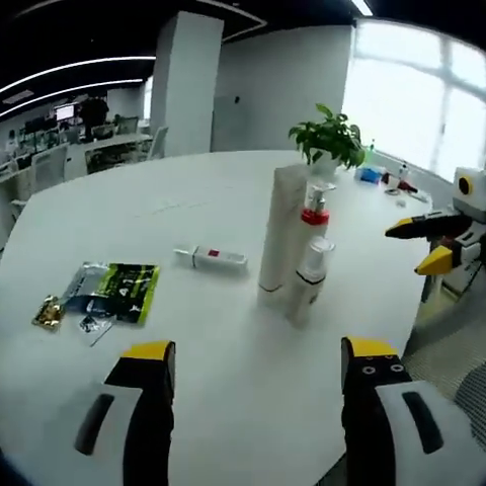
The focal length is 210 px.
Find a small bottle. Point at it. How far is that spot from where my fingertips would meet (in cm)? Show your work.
Where the fingertips would meet: at (253, 326), depth ≈ 12.4 cm
Small bottle: at (306, 282), depth ≈ 22.5 cm
Ahead = object depth − fingertip depth = 22.5 − 12.4 = 10.1 cm
Right of the fingertips ≈ 5.5 cm
Down from the fingertips ≈ -0.8 cm
Distance = √(ahead² + right² + down²) = √(10.1² + 5.5² + (-0.8)²) = 11.5 cm
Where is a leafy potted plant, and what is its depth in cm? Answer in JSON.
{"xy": [328, 144], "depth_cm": 89.1}
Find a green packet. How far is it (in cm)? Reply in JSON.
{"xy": [116, 291], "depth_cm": 26.3}
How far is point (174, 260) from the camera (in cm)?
35.0
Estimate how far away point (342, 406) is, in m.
0.173
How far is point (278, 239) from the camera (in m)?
0.233
